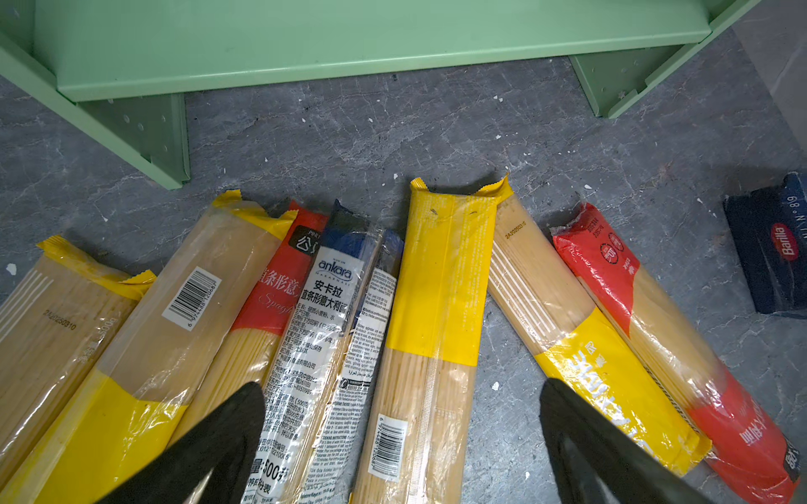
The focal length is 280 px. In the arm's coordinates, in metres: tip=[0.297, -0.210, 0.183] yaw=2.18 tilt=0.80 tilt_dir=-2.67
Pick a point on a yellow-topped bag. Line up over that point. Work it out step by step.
Yellow-topped bag: at (113, 427)
Spot straight below the gripper: (374, 365)
Gap right in the image ≈ -0.170 m
Gap up in the image ≈ -0.031 m
Image right, in the arm's axes = (cos(yaw), sin(yaw)) = (cos(2.18), sin(2.18)) = (-0.572, 0.820)
Image up, in the arm's axes = (-sin(yaw), cos(yaw)) = (-0.820, -0.572)
Move = gap right × image right + gap up × image up = -0.170 × (-0.572, 0.820) + (-0.031) × (-0.820, -0.572) = (0.123, -0.122) m
Target = tip + move = (0.297, -0.210) + (0.123, -0.122) = (0.420, -0.332) m
Length of the move = √(0.123² + (-0.122)²) = 0.173 m
Already lined up (within 0.02 m)? 0.173 ≥ 0.02, so no
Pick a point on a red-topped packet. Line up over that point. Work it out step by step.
Red-topped packet: at (713, 394)
Spot straight below the gripper: (374, 365)
Gap right in the image ≈ 0.304 m
Gap up in the image ≈ -0.028 m
Image right, in the arm's axes = (cos(yaw), sin(yaw)) = (cos(2.18), sin(2.18)) = (-0.572, 0.820)
Image up, in the arm's axes = (-sin(yaw), cos(yaw)) = (-0.820, -0.572)
Move = gap right × image right + gap up × image up = 0.304 × (-0.572, 0.820) + (-0.028) × (-0.820, -0.572) = (-0.151, 0.265) m
Target = tip + move = (0.297, -0.210) + (-0.151, 0.265) = (0.146, 0.055) m
Length of the move = √((-0.151)² + 0.265²) = 0.305 m
Already lined up (within 0.02 m)? 0.305 ≥ 0.02, so no
